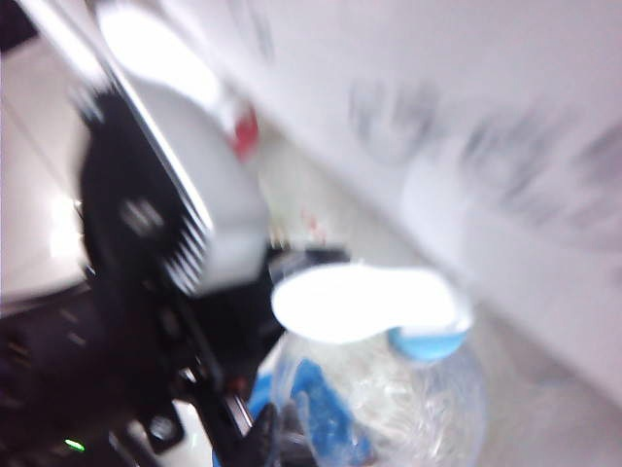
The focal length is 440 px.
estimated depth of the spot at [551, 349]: 9.1 cm
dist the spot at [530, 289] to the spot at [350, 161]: 4.9 cm
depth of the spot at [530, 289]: 8.4 cm
